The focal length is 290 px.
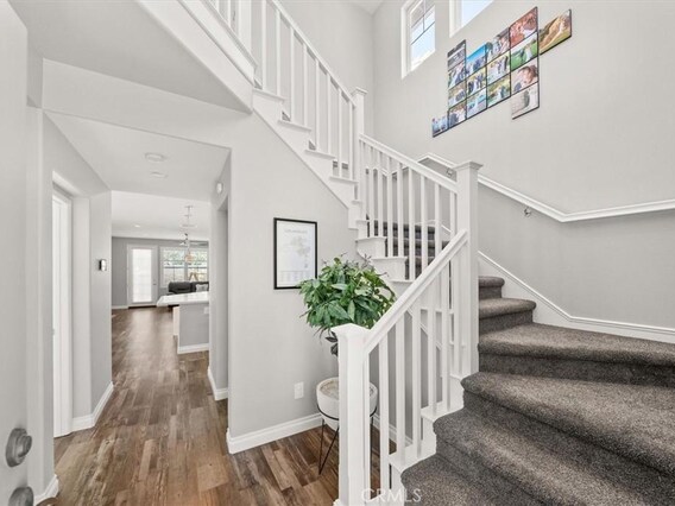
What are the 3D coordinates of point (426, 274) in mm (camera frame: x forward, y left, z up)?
(1565, -468, -116)

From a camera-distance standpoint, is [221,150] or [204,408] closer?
[221,150]

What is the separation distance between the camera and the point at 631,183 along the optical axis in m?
1.87

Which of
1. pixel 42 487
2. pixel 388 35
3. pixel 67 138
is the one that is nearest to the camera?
pixel 42 487

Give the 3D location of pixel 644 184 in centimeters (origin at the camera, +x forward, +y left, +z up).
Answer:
(182, -186, 42)

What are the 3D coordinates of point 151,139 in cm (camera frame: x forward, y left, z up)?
(200, 130, 79)

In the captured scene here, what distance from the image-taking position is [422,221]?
204 centimetres

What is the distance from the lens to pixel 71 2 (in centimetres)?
120

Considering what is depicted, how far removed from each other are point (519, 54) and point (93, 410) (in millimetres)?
4654

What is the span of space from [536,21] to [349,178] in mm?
1876

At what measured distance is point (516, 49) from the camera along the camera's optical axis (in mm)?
2465

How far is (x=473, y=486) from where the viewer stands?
1.34 m

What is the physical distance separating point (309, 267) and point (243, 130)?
1.16 m

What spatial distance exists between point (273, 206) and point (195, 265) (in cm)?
1046

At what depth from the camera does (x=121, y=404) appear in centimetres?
276

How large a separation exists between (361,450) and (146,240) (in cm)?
1137

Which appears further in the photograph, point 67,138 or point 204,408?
point 204,408

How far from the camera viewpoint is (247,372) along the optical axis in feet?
6.95

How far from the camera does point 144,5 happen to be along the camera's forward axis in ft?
4.01

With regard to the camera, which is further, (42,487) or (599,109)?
(599,109)

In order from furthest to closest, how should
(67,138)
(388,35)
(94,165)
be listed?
(388,35)
(94,165)
(67,138)

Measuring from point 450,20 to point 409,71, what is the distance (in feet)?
2.21

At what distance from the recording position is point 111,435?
2.25 meters
